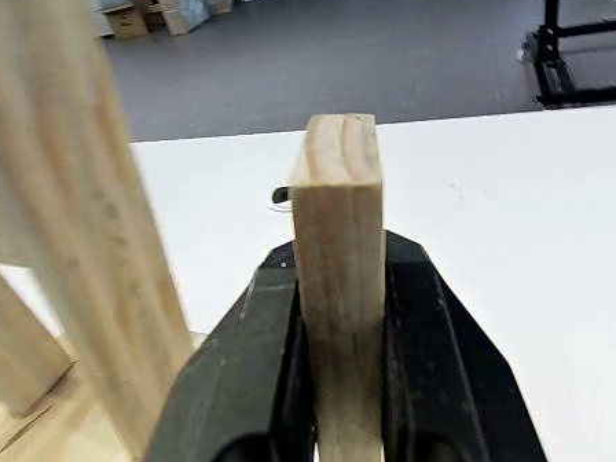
please estimate depth for the short wooden bar at (338, 282)
Tell me briefly. Answer: I'd estimate 2.5 inches.
What is the direct line distance between the point at (336, 378) and the short wooden bar at (338, 282)? Tell me briefly. Answer: Around 0.8 inches.
Looking at this photo, what's the depth of the point at (283, 270)? Tell me briefly. Answer: The point at (283, 270) sits about 3.0 inches away.
In this picture, how far from the camera is the point at (114, 135)? Tell me briefly. Answer: 4.9 inches, roughly.
